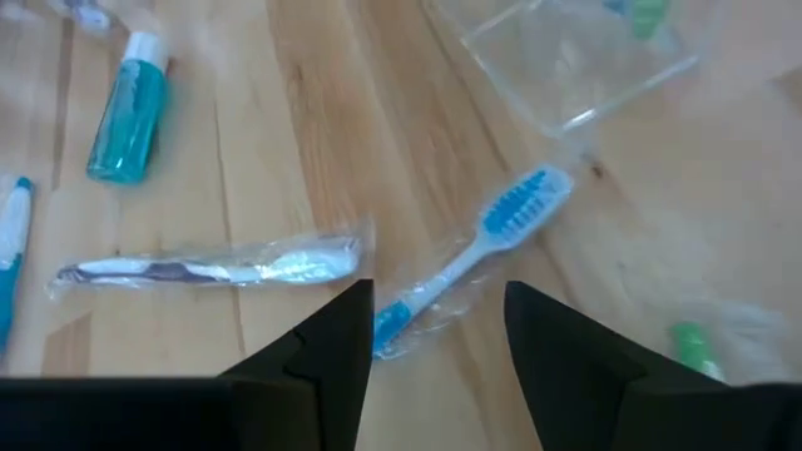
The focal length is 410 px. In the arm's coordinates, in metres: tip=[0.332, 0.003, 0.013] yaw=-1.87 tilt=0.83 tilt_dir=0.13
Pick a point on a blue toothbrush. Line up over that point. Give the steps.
Blue toothbrush: pixel (483, 244)
Spot straight below the gripper: (468, 312)
Offset right in the image: about 0.007 m
Offset up in the image: about 0.020 m
Image right, in the arm's axes = (cos(yaw), sin(yaw)) = (cos(-1.87), sin(-1.87)) = (-0.295, -0.956)
Image up, in the arm's axes = (-sin(yaw), cos(yaw)) = (0.956, -0.295)
Move = offset right * image right + offset up * image up = 0.007 * (-0.295, -0.956) + 0.020 * (0.956, -0.295) = (0.017, -0.013) m
Goal = tip + move = (0.332, 0.003) + (0.017, -0.013) = (0.349, -0.010) m
Distance to move = sqrt(0.017^2 + (-0.013)^2) = 0.021 m
Already lined up (within 0.02 m)? 0.021 >= 0.02, so no
